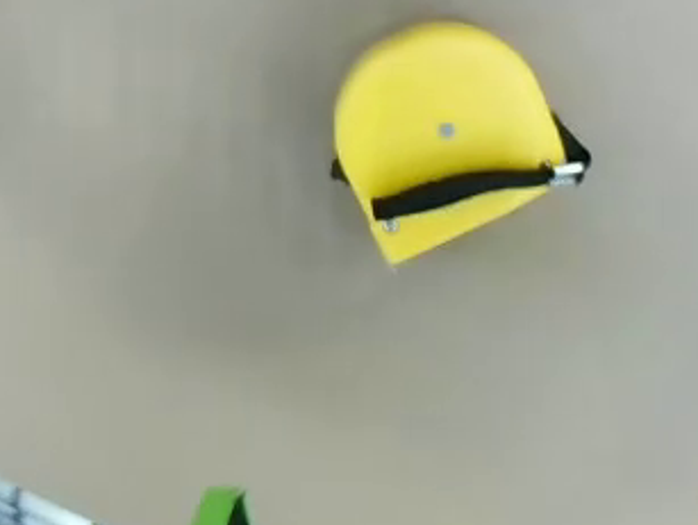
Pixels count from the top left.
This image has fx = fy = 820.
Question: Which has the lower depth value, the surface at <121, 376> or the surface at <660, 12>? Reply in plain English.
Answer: Pretty sure it's the surface at <660, 12>.

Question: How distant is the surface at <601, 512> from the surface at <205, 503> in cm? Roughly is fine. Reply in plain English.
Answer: About 22 cm.

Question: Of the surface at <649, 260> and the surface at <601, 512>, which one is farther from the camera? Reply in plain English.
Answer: The surface at <601, 512> is deeper.

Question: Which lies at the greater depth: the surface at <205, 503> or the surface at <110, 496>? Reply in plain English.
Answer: The surface at <110, 496>, by depth.

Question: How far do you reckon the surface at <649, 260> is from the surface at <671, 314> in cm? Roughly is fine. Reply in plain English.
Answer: About 2 cm apart.

